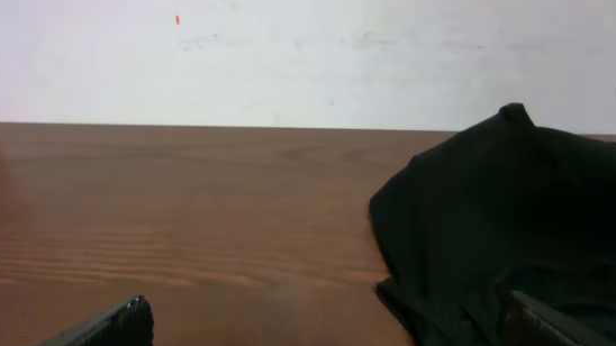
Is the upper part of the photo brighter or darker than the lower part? The upper part of the photo is brighter.
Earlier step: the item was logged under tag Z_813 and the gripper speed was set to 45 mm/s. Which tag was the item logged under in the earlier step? The item was logged under tag Z_813.
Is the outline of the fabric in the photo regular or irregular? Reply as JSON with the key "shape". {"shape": "irregular"}
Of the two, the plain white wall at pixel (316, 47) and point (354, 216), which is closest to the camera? point (354, 216)
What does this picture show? It shows a dark, crumpled piece of fabric on a brown wood-grain surface in front of a white wall, with dark gripper tips at the bottom corners.
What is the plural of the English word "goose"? The plural of "goose" is "geese".
